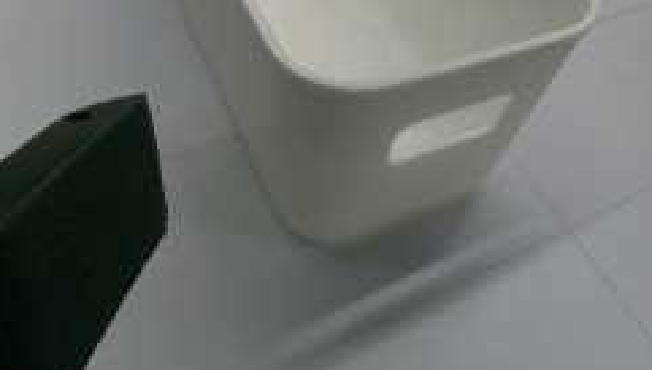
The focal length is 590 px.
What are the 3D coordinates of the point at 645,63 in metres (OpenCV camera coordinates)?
(0.162, -0.062, 0.280)

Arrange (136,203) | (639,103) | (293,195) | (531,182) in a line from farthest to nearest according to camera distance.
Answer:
(639,103), (531,182), (293,195), (136,203)

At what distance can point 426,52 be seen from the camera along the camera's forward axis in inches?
10.04

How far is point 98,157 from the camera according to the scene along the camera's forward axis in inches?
3.12

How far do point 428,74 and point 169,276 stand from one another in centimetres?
11.8

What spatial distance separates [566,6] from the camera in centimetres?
16.7

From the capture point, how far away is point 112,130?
0.270 feet

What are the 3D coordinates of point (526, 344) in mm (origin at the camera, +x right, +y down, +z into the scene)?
(70, 55, 198)

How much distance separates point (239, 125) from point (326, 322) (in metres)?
0.08

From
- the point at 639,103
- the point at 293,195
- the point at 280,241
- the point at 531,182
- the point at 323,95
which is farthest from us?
the point at 639,103

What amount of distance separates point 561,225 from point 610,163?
44 mm

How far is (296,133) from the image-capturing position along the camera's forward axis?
0.506 feet

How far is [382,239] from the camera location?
21.7 cm

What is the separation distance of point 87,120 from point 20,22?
213mm

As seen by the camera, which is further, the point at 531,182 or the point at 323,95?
the point at 531,182

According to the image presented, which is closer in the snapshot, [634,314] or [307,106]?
[307,106]

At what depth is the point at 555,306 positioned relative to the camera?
0.677ft

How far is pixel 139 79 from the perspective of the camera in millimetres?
251

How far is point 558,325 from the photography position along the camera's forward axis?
0.20 metres

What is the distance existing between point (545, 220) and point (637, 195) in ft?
0.15

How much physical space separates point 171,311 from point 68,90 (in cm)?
10.6

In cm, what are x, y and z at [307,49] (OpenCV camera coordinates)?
(-0.8, -6.1, 26.6)

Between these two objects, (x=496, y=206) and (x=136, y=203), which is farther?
(x=496, y=206)
